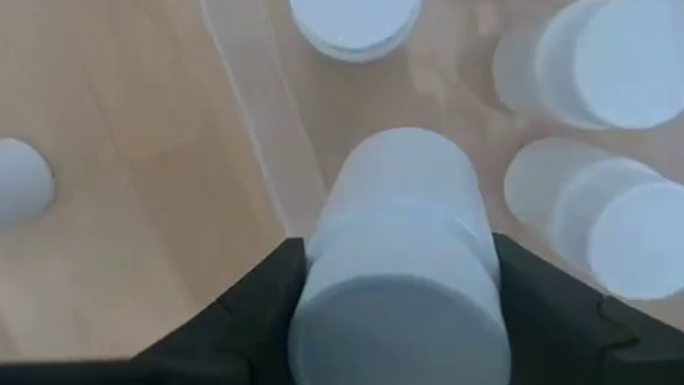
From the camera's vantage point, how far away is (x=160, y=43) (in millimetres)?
201

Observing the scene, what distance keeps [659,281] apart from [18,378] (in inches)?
6.16

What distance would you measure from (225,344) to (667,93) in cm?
13.0

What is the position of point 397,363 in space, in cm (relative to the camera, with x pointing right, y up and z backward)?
(0.9, -2.7, -7.6)

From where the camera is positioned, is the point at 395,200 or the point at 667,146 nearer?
the point at 395,200

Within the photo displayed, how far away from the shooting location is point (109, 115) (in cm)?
20.9

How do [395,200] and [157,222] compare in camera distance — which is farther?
[157,222]

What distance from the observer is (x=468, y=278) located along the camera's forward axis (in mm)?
75

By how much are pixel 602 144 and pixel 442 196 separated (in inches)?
5.49

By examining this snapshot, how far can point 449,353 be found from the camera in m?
0.074

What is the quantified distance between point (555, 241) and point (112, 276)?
197 millimetres

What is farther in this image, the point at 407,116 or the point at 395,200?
the point at 407,116

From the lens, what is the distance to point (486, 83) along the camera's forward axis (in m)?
0.198

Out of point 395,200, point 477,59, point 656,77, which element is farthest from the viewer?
point 477,59

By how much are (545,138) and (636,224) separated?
0.071 meters

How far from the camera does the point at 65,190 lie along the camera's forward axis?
8.64 inches

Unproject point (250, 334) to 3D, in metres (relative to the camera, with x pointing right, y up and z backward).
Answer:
(-0.012, -0.019, -0.065)

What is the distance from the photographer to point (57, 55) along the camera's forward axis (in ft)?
0.669

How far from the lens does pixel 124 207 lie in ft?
0.721

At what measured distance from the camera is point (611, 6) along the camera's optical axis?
123 millimetres

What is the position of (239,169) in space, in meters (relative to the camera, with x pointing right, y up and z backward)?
(-0.046, 0.010, -0.213)

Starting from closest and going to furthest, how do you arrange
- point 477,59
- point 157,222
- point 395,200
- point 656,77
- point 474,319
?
point 474,319
point 395,200
point 656,77
point 477,59
point 157,222

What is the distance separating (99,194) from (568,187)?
19.8 centimetres
